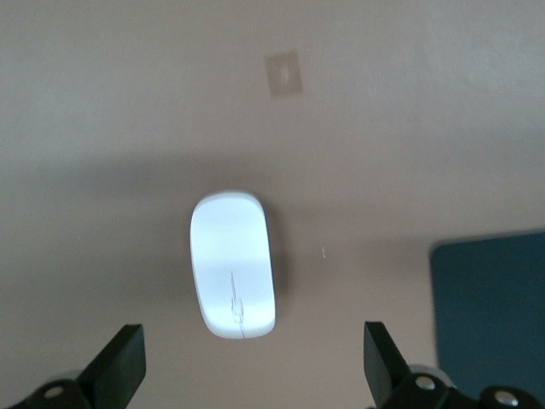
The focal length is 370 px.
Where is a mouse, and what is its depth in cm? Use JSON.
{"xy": [228, 233], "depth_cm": 27.4}
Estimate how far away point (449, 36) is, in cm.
25.1
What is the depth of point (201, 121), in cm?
27.2
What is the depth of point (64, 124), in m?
0.28
